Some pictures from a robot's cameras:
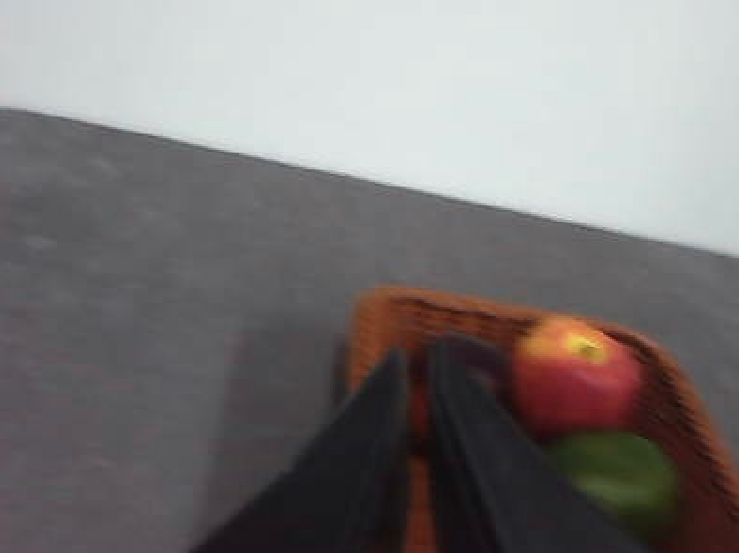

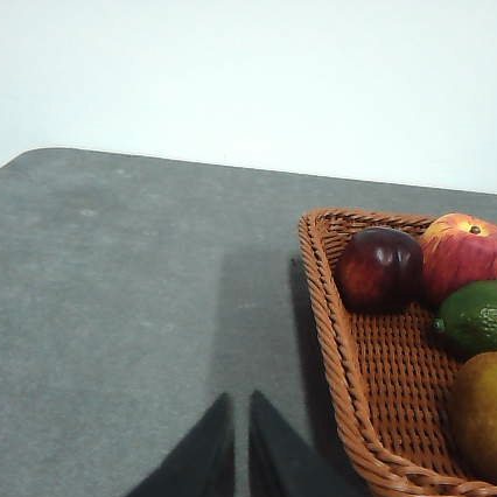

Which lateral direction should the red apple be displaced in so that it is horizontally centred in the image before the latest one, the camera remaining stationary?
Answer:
Left
